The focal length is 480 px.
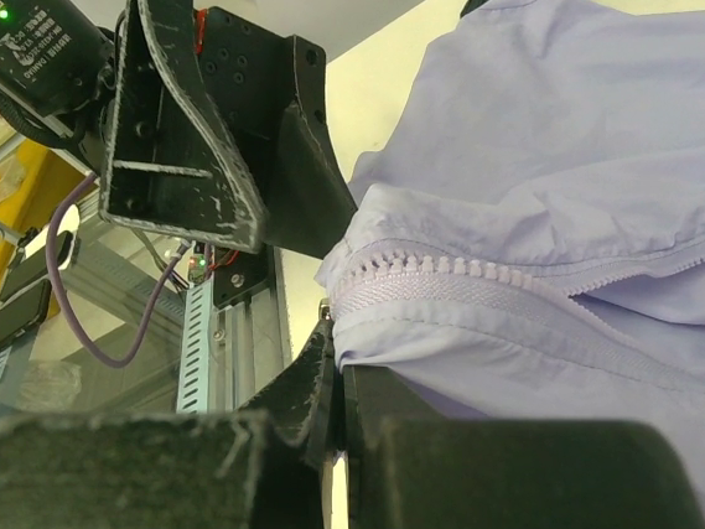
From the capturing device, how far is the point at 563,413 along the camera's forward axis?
11.9 cm

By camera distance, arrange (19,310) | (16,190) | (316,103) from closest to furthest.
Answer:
(316,103), (19,310), (16,190)

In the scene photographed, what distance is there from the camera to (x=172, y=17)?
0.606 ft

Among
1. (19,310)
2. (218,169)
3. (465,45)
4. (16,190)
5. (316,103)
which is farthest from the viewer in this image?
(16,190)

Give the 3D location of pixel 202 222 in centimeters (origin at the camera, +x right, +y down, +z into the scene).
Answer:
(-5.4, -1.5, 17.1)

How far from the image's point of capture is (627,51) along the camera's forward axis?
33.9 cm

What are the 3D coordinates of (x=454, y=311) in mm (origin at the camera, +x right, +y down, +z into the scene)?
(23, 11, 108)

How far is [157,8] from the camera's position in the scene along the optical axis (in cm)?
18.1

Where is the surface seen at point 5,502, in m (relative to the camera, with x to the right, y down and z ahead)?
(-0.022, 0.015, 0.030)

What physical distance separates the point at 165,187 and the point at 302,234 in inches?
2.32

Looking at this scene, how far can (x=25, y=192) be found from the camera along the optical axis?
8.077 ft

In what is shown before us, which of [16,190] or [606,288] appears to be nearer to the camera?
[606,288]

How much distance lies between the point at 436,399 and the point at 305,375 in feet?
0.099

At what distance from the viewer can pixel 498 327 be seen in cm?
11.0

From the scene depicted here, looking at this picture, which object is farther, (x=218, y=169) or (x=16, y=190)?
(x=16, y=190)

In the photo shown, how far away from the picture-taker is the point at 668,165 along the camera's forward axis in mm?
269

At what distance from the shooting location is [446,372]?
0.346 ft

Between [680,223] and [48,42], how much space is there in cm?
32.7

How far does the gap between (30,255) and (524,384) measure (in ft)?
3.005

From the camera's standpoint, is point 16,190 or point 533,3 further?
point 16,190

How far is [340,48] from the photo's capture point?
2.296 feet

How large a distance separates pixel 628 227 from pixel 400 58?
1.294ft

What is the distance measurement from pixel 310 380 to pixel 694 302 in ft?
0.755
